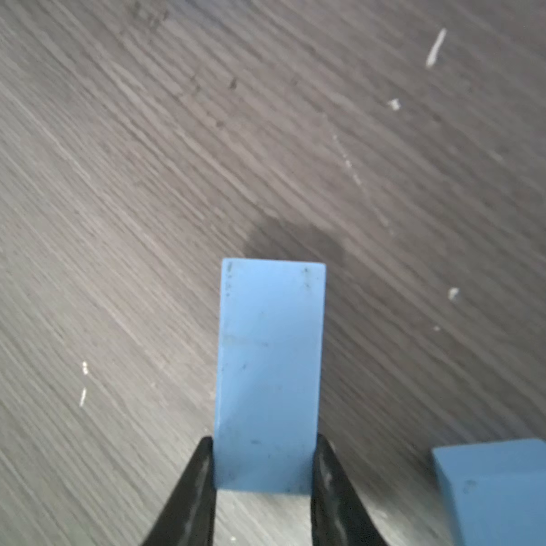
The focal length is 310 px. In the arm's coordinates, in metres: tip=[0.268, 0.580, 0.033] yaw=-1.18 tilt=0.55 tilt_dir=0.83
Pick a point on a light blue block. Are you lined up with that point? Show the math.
Light blue block: pixel (271, 310)
Where the gripper would land: (271, 449)
Gap right in the image ≈ 0.004 m
Gap up in the image ≈ 0.042 m
Image right, in the arm's axes = (cos(yaw), sin(yaw)) = (cos(-1.18), sin(-1.18)) = (0.381, -0.925)
Image up, in the arm's axes = (-sin(yaw), cos(yaw)) = (0.925, 0.381)
Move = gap right × image right + gap up × image up = 0.004 × (0.381, -0.925) + 0.042 × (0.925, 0.381) = (0.040, 0.012) m
Goal = tip + move = (0.268, 0.580) + (0.040, 0.012) = (0.308, 0.592) m
Distance to move = √(0.040² + 0.012²) = 0.042 m
Lined up (within 0.02 m)? 0.042 ≥ 0.02, so no
